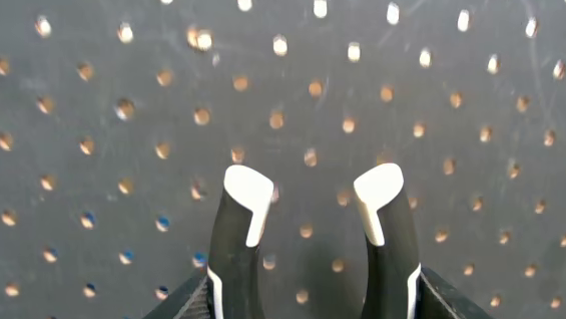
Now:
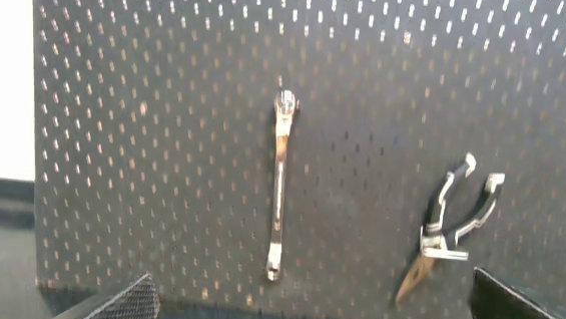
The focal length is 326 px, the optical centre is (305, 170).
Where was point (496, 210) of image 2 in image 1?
out of view
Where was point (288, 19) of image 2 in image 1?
out of view
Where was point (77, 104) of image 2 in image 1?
out of view
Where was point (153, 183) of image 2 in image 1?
out of view
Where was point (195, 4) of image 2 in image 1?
out of view
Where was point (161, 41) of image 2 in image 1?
out of view
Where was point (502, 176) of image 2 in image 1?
out of view
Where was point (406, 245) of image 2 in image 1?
out of view
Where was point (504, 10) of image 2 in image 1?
out of view
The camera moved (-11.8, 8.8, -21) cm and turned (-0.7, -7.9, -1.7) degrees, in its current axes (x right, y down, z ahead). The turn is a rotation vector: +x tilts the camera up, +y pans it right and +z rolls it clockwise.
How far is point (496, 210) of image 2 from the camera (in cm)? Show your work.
Same point in image 1: out of view, so can't triangulate
Depth ≈ 34.1 cm
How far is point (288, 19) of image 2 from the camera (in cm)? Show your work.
Same point in image 1: out of view, so can't triangulate
Depth ≈ 32.8 cm
